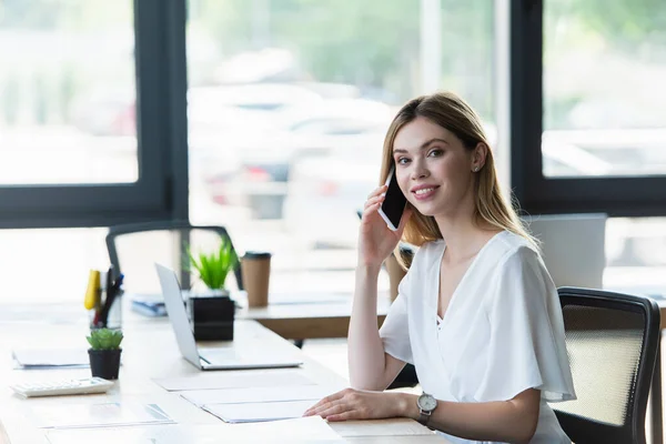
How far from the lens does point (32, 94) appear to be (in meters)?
6.66

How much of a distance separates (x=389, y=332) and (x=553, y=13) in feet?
12.5

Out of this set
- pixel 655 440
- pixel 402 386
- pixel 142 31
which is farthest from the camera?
pixel 142 31

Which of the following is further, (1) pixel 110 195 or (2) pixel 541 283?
(1) pixel 110 195

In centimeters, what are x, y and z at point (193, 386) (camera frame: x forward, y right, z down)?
(328, -28, 34)

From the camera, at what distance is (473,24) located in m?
7.05

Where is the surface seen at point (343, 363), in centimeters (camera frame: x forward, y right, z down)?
(698, 5, 62)

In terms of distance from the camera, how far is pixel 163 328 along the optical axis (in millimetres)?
4419

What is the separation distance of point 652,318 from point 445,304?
427 mm

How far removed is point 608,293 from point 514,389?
0.62m

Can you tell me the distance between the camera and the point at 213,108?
22.3ft

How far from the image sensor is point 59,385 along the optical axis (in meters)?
3.17

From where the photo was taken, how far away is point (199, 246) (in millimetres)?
5793

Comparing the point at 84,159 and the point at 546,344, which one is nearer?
the point at 546,344

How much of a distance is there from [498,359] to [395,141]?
1.99ft

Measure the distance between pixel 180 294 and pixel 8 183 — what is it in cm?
319

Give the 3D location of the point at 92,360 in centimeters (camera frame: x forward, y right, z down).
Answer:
(335, -50, 29)

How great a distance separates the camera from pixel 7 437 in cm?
268

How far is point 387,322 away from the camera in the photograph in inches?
139

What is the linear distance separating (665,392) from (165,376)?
3941 mm

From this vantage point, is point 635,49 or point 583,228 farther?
point 635,49

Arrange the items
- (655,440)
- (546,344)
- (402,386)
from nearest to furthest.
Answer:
(546,344), (655,440), (402,386)

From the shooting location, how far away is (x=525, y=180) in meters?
7.06
